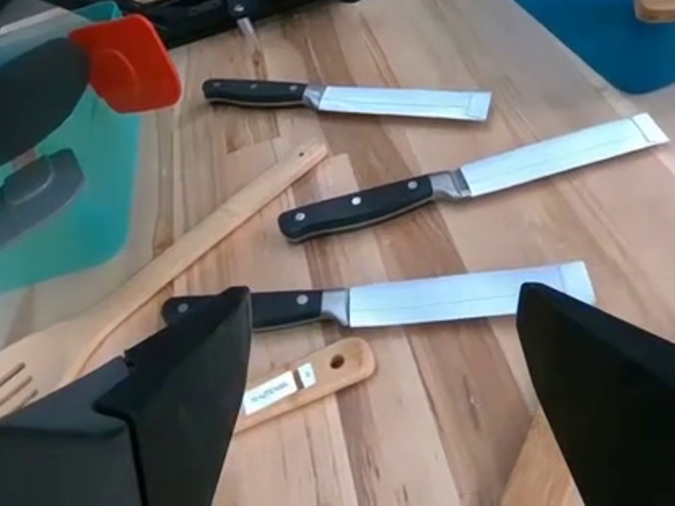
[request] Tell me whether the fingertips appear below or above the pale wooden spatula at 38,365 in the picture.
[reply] above
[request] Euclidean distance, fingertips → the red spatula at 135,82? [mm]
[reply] 295
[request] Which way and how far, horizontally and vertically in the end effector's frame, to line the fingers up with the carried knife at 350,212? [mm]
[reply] 7 left, 58 down
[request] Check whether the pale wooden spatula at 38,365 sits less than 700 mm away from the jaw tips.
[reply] yes
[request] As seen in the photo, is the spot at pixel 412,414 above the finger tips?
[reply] no
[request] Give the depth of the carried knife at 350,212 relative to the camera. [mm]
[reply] 325
